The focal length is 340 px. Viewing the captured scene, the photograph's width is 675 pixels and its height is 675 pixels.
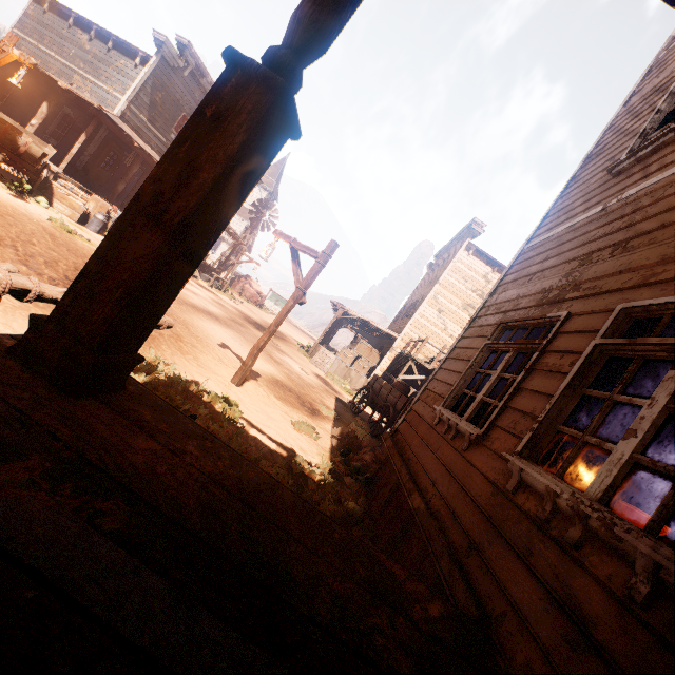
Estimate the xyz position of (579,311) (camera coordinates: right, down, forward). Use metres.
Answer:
(2.24, -0.24, 3.13)

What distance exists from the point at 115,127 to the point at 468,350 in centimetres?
1550

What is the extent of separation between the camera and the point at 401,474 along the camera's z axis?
4184 mm

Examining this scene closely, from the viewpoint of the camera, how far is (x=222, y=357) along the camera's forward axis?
25.6ft

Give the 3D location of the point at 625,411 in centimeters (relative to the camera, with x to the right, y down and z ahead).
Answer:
(496, 128, 580)

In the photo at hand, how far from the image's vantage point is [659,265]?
2.59 m

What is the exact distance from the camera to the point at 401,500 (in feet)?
13.9

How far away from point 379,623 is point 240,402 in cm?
490

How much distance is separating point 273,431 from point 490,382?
11.2 ft

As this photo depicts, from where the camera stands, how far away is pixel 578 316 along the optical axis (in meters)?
3.12

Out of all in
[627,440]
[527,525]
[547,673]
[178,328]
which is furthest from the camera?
[178,328]

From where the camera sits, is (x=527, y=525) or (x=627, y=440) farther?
(x=527, y=525)

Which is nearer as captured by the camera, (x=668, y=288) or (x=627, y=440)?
(x=627, y=440)

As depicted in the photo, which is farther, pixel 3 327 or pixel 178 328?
pixel 178 328

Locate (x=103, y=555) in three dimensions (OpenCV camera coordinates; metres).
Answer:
(-0.64, 0.60, 0.92)

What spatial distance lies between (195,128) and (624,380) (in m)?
2.93

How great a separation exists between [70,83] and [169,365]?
18197 mm

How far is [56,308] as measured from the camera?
1.49m

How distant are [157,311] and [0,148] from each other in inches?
507

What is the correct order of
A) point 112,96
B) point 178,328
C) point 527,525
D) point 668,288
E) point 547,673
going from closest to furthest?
point 547,673
point 527,525
point 668,288
point 178,328
point 112,96

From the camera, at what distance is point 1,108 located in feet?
51.3

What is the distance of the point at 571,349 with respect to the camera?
2883 millimetres

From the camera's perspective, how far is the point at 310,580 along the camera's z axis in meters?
1.35
